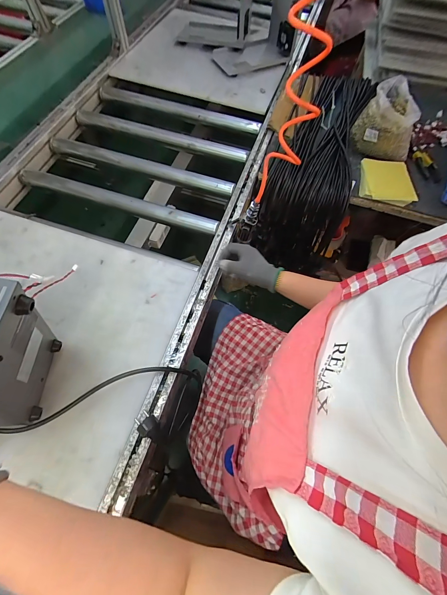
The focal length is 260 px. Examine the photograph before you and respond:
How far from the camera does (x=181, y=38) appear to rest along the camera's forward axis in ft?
3.358

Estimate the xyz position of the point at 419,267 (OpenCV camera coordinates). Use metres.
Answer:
(0.184, -0.028, 0.247)

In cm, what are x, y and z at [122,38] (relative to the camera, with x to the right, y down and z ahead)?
(-36.4, -93.2, 94.9)

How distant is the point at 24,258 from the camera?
0.614 m

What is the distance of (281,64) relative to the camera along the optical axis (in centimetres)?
103.5

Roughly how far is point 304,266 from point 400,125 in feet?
1.581

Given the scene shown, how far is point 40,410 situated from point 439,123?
140.1 cm

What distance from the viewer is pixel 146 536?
0.853 feet

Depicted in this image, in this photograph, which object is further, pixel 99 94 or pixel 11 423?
pixel 99 94

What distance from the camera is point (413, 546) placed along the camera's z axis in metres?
0.139

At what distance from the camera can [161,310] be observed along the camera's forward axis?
1.891 ft

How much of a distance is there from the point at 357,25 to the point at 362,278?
2.103 m

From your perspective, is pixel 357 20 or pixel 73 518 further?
pixel 357 20

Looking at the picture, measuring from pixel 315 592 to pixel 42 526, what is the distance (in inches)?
8.73

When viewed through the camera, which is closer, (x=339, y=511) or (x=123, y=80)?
(x=339, y=511)

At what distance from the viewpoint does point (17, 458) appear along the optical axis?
43.8 centimetres

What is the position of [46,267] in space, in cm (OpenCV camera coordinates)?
(-40.8, -7.0, 60.9)

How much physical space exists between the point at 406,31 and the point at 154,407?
54.88 inches

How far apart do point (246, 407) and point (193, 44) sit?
4.307 ft

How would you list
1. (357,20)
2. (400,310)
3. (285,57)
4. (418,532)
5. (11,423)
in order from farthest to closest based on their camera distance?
(357,20), (285,57), (11,423), (400,310), (418,532)

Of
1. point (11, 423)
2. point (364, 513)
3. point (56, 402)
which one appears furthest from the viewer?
point (56, 402)

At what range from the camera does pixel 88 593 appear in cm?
21.0

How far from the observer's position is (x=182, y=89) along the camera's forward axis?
0.946 metres
